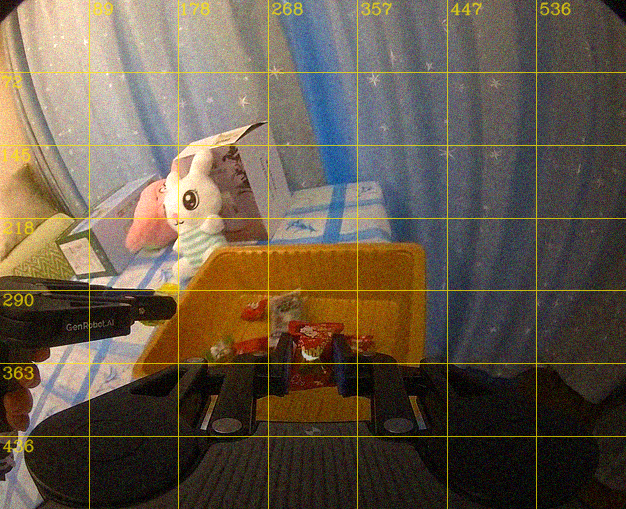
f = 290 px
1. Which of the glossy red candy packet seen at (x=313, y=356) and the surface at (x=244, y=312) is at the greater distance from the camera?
The surface at (x=244, y=312) lies farther out.
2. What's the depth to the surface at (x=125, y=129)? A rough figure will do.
Roughly 0.71 m.
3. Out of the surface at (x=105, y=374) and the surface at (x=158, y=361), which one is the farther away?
Probably the surface at (x=105, y=374).
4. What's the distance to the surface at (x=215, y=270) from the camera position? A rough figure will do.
0.38 m.
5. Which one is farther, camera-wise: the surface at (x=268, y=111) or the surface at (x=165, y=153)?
The surface at (x=165, y=153).
